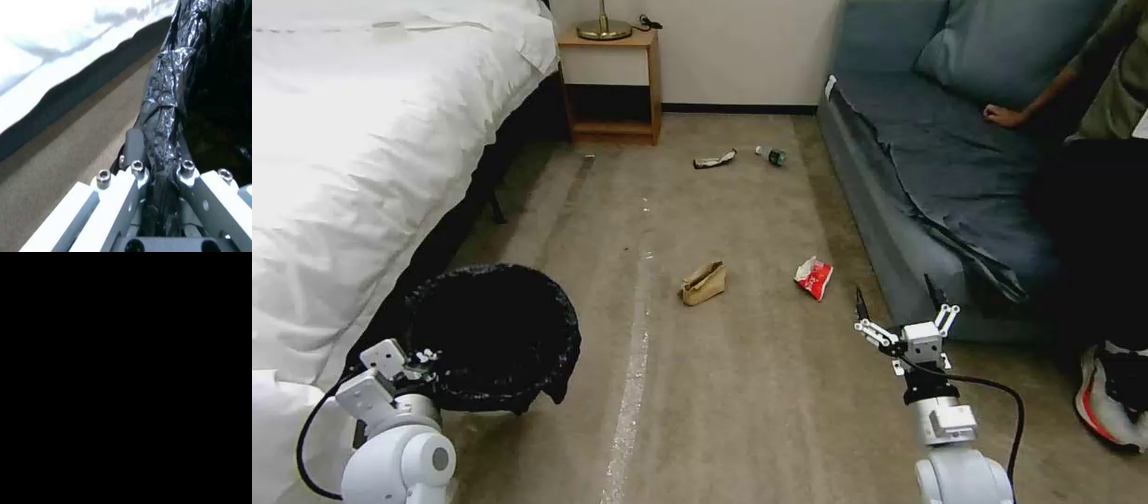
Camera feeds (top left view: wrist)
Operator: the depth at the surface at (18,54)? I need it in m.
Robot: about 0.205 metres
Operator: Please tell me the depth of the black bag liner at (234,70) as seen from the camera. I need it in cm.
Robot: about 18.1 centimetres
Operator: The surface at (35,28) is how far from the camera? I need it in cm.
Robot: about 21.4 centimetres
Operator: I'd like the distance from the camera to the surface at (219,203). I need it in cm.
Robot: about 6.9 centimetres
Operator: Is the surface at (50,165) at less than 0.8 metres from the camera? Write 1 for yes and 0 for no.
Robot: 1
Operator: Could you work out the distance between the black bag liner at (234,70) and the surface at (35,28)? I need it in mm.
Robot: about 236 millimetres
